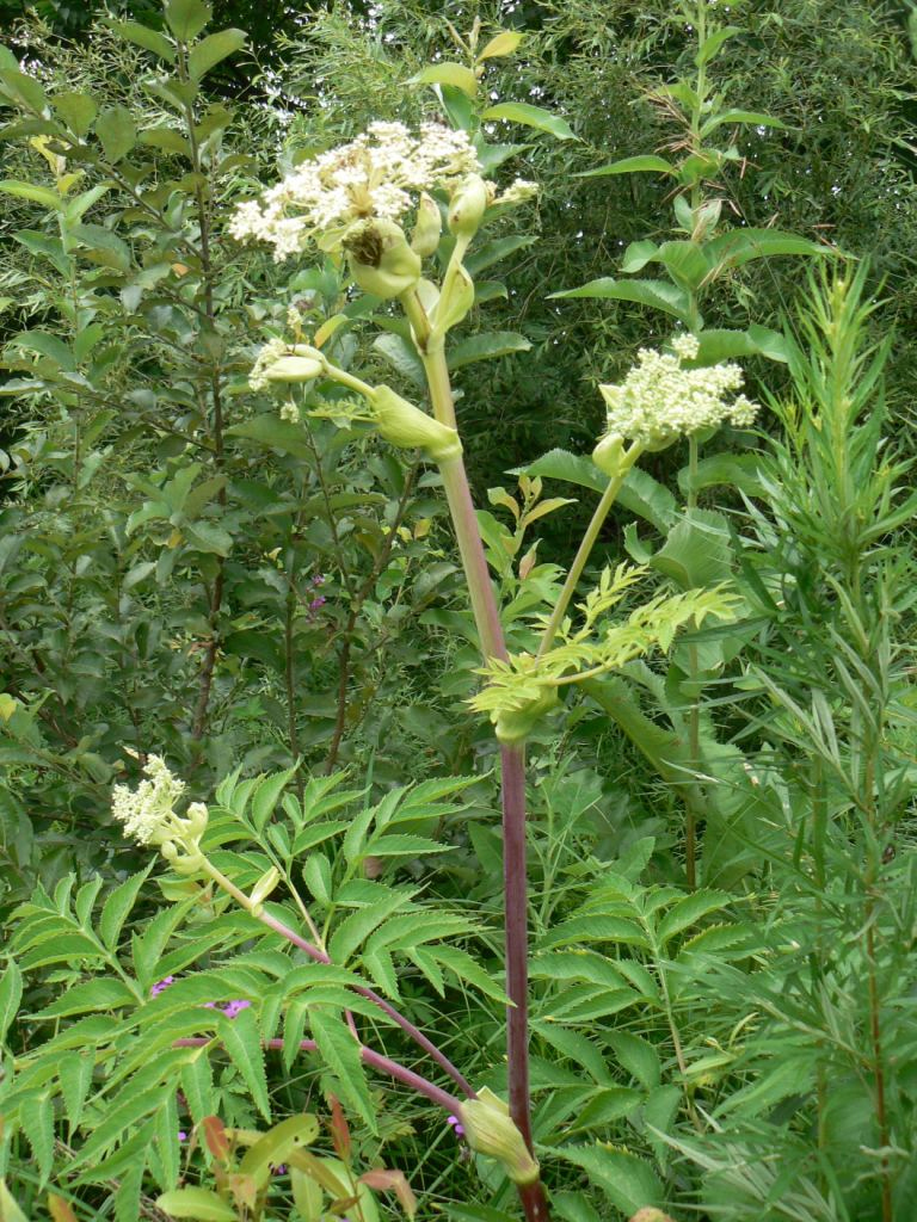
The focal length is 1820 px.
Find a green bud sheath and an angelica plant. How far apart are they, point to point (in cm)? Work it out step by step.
Green bud sheath: pixel (498, 1136), depth ≈ 118.9 cm
Angelica plant: pixel (650, 409), depth ≈ 106.7 cm
Difference in the image plane ≈ 46.9 cm
Depth difference = 118.9 - 106.7 = 12.2 cm
Straight-line distance = sqrt(difference in the image plane^2 + depth difference^2) = sqrt(46.9^2 + 12.2^2) = 48.5 cm
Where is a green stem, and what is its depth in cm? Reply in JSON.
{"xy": [588, 547], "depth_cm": 112.4}
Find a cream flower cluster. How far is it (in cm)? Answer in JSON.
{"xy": [355, 186], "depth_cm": 106.1}
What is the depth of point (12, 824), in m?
1.646
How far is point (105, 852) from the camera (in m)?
1.759
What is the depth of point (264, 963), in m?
1.186
